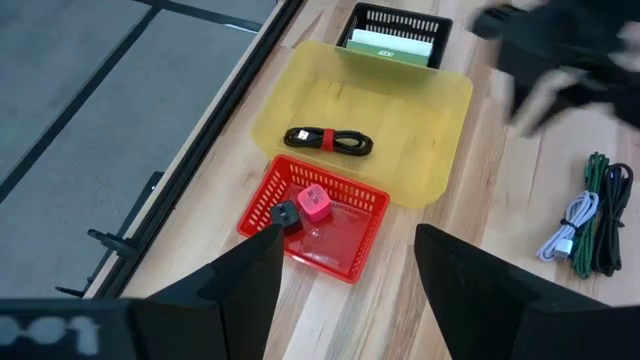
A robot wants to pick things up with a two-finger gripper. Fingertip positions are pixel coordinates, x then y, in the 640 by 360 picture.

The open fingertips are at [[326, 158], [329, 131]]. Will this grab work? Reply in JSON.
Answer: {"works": true}

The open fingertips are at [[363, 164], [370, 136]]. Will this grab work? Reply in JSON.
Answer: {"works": false, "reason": "off_balance"}

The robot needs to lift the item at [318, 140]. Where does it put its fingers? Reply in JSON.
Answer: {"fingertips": [[328, 166], [332, 124]]}

